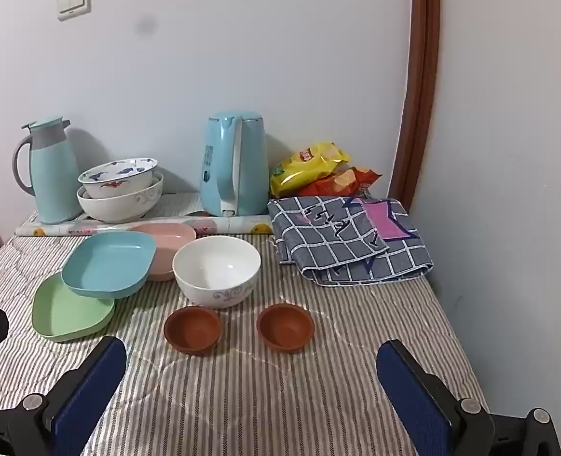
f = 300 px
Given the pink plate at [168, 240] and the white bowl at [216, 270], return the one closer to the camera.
the white bowl
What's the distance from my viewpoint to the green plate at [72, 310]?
35.2cm
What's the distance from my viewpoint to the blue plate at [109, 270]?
39.2cm
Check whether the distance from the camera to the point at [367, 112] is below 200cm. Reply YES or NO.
YES
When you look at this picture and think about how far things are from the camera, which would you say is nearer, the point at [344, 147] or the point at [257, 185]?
the point at [257, 185]
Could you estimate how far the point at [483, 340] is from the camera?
44.4cm
